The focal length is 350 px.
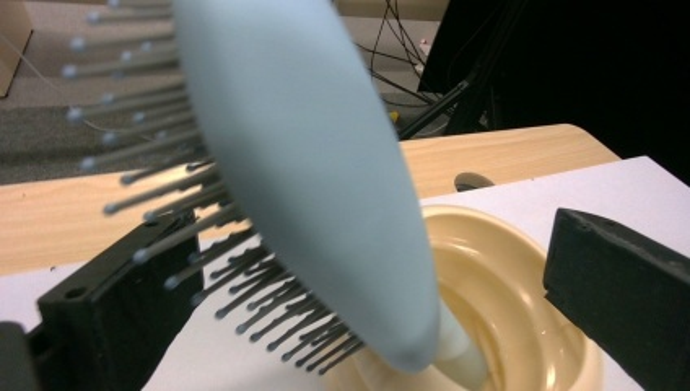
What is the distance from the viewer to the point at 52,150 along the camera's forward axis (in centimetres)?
111.4

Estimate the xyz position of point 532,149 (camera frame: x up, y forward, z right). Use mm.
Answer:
(57, 439, 237)

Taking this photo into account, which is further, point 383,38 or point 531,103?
point 383,38

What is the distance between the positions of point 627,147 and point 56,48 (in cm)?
212.6

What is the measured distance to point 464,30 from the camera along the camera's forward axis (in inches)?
50.77

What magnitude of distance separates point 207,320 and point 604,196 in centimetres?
39.5

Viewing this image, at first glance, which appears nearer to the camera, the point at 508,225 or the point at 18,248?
the point at 508,225

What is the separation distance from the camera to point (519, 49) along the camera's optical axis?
1.14 metres

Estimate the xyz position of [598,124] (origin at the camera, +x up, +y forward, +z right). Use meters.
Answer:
(0.205, 1.020, 0.744)

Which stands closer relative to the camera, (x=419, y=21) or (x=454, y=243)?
(x=454, y=243)

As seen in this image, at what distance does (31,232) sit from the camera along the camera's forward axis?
24.3 cm

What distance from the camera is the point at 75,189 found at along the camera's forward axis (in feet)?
0.91

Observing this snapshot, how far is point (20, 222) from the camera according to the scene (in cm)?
24.7

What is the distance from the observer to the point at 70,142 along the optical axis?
3.774 feet

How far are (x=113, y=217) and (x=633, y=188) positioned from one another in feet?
1.67

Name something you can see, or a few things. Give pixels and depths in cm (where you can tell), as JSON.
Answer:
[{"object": "light blue brush", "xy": [310, 178]}, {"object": "cup", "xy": [505, 276], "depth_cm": 16.3}]

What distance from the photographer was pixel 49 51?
1.46 metres

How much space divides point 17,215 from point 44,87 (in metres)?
1.44
